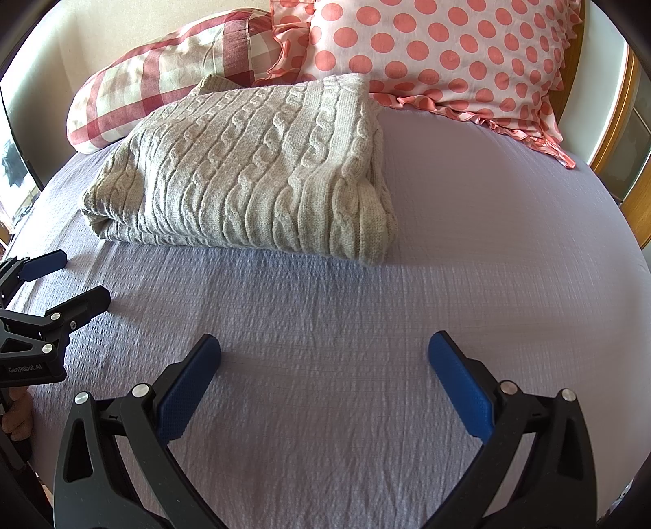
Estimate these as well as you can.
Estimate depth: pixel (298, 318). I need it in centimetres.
11.8 centimeters or so.

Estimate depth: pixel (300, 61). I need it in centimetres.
23.6 centimeters or so.

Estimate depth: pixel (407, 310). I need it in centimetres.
12.0 centimeters or so.

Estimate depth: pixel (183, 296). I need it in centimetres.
11.4 centimeters or so.

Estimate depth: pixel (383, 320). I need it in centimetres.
11.7 centimeters or so.

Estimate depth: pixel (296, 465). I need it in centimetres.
7.9 centimeters or so.

